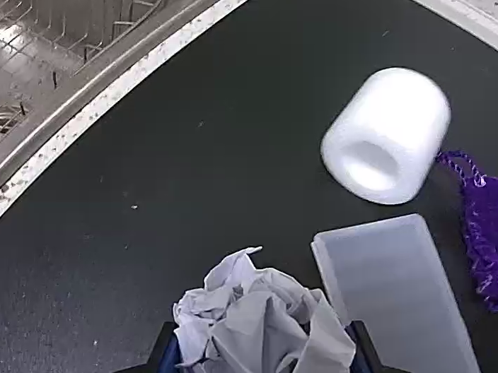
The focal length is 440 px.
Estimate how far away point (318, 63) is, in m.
0.23
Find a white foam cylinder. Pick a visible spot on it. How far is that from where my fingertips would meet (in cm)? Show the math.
Where the fingertips would meet: at (258, 341), depth ≈ 13.1 cm
White foam cylinder: at (388, 141), depth ≈ 15.6 cm
Forward = object depth - fingertip depth = 15.6 - 13.1 = 2.5 cm
Right of the fingertips ≈ 4.9 cm
Down from the fingertips ≈ -6.7 cm
Distance = sqrt(forward^2 + right^2 + down^2) = sqrt(2.5^2 + 4.9^2 + (-6.7)^2) = 8.7 cm
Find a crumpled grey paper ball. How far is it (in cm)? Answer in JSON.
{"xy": [264, 363], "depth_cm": 10.0}
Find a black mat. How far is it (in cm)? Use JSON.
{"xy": [189, 122], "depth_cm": 19.5}
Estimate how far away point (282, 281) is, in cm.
11.5
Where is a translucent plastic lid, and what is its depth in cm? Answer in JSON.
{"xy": [402, 314], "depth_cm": 15.7}
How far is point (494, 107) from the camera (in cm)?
23.6
